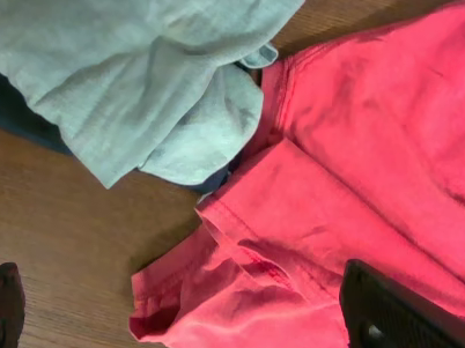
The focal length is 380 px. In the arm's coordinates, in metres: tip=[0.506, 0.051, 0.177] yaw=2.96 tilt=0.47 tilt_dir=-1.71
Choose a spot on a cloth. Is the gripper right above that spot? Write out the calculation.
Cloth: pixel (393, 176)
Where the gripper would land: (189, 197)
Offset right in the picture ≈ 0.149 m
Offset up in the picture ≈ 0.016 m
Picture right, in the arm's axes = (cos(yaw), sin(yaw)) = (cos(2.96), sin(2.96)) = (-0.984, 0.181)
Picture up, in the arm's axes = (-sin(yaw), cos(yaw)) = (-0.181, -0.984)
Move = offset right × picture right + offset up × picture up = 0.149 × (-0.984, 0.181) + 0.016 × (-0.181, -0.984) = (-0.150, 0.011) m
Target = tip + move = (0.506, 0.051) + (-0.150, 0.011) = (0.356, 0.062) m
Distance to move = √((-0.150)² + 0.011²) = 0.150 m
Lined up (within 0.02 m)? 0.150 ≥ 0.02, so no
